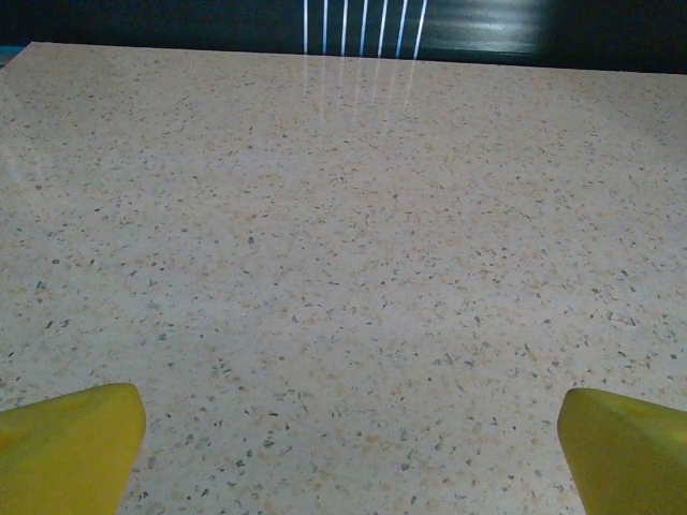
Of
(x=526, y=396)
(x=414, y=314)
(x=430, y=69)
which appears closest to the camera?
(x=526, y=396)

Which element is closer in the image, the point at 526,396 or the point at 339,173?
the point at 526,396

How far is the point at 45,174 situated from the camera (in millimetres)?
258

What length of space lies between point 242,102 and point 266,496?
282 mm

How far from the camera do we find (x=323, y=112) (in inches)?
12.93

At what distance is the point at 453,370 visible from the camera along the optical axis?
18.8 centimetres

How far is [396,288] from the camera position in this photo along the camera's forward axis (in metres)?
0.22

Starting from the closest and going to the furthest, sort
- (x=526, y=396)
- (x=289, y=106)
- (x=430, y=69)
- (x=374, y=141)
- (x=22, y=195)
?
1. (x=526, y=396)
2. (x=22, y=195)
3. (x=374, y=141)
4. (x=289, y=106)
5. (x=430, y=69)

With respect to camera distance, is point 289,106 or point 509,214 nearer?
point 509,214

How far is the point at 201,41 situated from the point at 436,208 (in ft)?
0.99

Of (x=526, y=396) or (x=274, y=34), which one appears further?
(x=274, y=34)

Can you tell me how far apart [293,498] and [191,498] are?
1.43 inches

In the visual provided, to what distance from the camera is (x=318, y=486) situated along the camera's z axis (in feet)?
0.50

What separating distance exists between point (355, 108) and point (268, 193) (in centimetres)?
12.4

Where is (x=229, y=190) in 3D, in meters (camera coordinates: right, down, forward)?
(-0.071, -0.041, 0.259)

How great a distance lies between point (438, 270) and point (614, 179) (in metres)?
0.17

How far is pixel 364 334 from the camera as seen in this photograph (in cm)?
19.7

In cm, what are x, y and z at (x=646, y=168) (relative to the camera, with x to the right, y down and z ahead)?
(22.6, -6.5, 30.7)

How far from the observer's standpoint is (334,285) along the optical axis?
215mm

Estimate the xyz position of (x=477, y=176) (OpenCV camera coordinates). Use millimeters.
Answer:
(92, -55, 286)

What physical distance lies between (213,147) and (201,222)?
7.5 cm

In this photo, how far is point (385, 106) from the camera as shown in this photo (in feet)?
1.12

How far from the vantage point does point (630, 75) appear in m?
0.42
